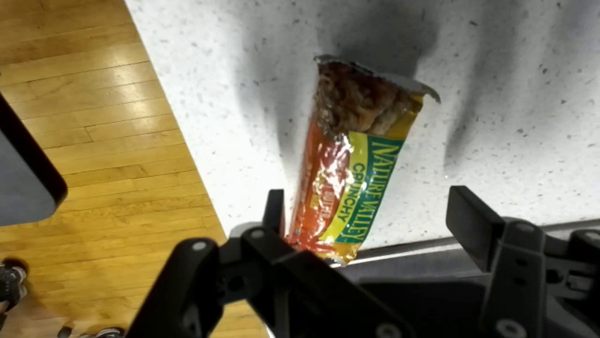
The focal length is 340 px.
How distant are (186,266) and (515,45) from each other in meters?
0.155

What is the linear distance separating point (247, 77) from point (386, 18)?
0.208ft

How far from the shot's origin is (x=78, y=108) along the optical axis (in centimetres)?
112.1

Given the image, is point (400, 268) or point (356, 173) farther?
point (400, 268)

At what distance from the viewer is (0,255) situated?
5.100 ft

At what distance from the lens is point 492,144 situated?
0.177m

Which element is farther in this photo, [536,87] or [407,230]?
[407,230]

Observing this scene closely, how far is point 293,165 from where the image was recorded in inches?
7.15

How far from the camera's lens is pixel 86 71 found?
104.8 centimetres

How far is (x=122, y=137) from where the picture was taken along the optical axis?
3.902ft

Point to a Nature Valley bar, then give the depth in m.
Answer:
(351, 188), 0.158 m

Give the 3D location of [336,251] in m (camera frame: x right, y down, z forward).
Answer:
(0.018, 0.047, 0.186)

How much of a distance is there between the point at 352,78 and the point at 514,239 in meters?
0.079

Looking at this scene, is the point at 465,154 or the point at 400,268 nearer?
the point at 465,154

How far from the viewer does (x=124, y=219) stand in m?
1.424

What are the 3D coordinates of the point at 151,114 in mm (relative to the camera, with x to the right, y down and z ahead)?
(-506, -167, 1140)

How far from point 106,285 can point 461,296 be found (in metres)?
1.982

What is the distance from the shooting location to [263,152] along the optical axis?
17.6 centimetres
